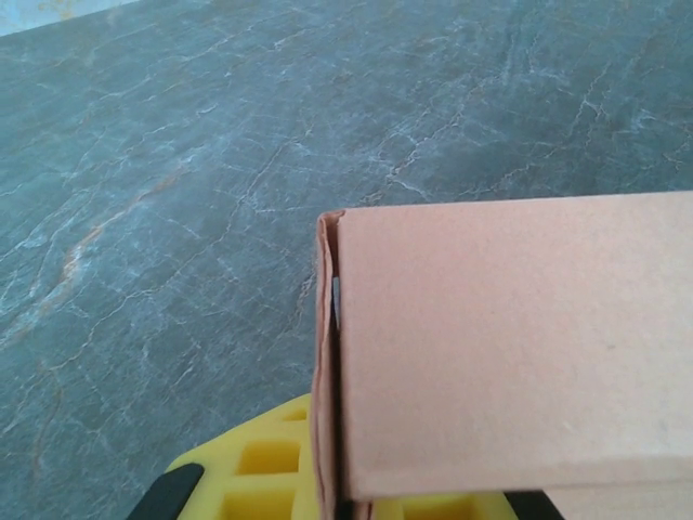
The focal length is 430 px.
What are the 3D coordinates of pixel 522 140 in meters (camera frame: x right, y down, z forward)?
(0.102, -0.068, 0.237)

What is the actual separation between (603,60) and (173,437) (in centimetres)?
34.3

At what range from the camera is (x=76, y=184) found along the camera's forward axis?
22.4 centimetres

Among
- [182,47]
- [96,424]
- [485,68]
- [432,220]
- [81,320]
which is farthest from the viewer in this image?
[182,47]

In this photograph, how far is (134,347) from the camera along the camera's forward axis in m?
0.164

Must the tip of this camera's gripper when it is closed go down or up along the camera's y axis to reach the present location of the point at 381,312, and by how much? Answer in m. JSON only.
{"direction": "up", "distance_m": 0.028}

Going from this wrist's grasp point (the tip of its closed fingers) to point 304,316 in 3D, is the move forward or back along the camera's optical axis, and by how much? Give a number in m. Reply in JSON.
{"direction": "forward", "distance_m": 0.077}

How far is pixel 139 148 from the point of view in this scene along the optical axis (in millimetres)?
241

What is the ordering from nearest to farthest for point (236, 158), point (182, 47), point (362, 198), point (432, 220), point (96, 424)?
point (432, 220) < point (96, 424) < point (362, 198) < point (236, 158) < point (182, 47)

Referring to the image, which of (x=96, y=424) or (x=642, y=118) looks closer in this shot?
(x=96, y=424)

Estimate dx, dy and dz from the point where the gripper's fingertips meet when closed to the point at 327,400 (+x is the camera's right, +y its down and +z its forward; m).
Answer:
(-0.003, -0.017, -0.038)

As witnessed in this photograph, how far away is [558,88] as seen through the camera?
27.0 cm

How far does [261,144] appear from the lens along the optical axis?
241 mm

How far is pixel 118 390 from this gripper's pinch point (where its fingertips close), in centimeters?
10.2

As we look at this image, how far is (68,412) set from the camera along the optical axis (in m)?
0.149

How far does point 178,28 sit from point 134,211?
0.682 feet

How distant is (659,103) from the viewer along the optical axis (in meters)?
0.257

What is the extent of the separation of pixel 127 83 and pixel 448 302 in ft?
1.013

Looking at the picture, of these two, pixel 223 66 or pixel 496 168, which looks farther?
pixel 223 66

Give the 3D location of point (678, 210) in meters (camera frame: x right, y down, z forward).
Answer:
(0.049, -0.007, 0.061)

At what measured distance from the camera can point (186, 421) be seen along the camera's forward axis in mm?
146

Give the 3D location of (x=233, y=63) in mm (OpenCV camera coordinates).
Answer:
(-76, -140, 300)

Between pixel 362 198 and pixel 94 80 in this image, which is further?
pixel 94 80

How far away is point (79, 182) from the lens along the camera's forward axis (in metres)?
0.225

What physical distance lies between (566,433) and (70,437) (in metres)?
0.157

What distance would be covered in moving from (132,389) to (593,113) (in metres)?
0.281

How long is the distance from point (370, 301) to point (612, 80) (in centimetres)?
30.5
